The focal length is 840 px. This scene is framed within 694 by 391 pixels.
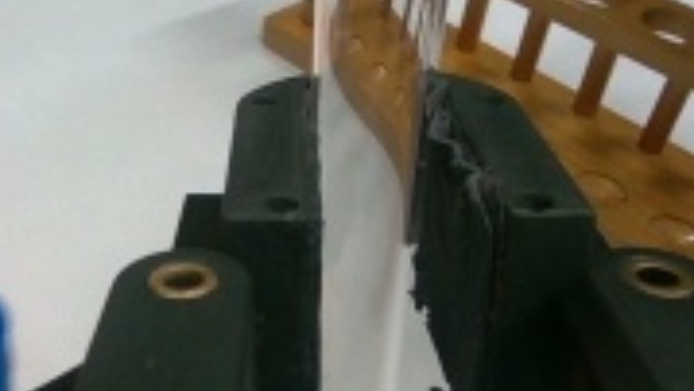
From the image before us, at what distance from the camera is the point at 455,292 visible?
8.6cm

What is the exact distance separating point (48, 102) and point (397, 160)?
0.928 feet

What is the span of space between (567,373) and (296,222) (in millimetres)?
29

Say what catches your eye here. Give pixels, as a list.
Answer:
- clear test tube (378,102)
- wooden rack (672,79)

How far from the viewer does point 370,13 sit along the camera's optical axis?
7.5cm

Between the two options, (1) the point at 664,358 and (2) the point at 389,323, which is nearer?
(1) the point at 664,358

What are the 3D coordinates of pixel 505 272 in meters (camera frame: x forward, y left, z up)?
(0.077, -0.014, -0.007)

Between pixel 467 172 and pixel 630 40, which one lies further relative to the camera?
pixel 630 40

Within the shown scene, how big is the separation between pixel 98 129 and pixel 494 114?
10.33 inches

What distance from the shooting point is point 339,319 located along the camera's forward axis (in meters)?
0.097

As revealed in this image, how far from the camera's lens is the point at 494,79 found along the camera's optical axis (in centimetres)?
36.3

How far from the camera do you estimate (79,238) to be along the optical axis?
0.933 feet

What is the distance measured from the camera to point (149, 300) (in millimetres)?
69

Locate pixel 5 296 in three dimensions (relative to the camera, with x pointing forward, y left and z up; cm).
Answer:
(26.2, 10.8, -3.2)

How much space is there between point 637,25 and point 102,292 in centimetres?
19.0

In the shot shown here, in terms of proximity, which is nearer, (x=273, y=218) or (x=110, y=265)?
(x=273, y=218)

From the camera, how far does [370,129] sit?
83 mm

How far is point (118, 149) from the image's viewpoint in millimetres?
320
